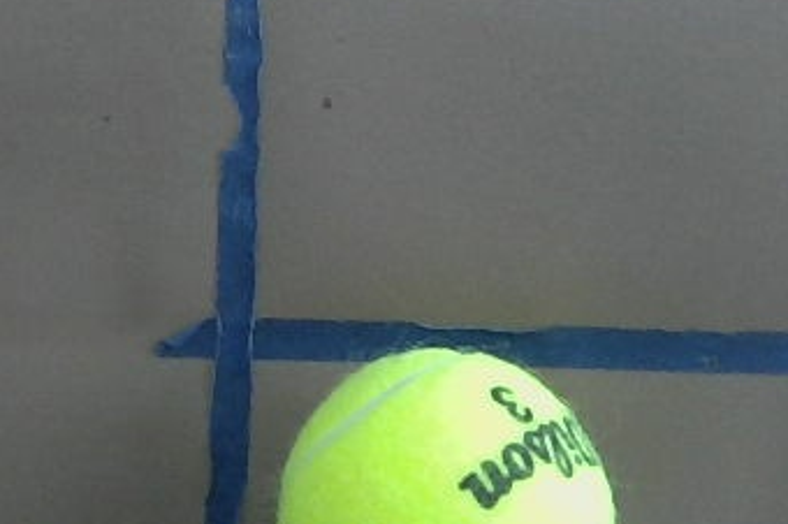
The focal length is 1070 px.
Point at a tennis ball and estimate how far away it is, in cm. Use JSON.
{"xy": [446, 501], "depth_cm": 19.5}
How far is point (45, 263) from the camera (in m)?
0.266
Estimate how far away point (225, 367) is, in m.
0.262
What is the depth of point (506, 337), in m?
0.260
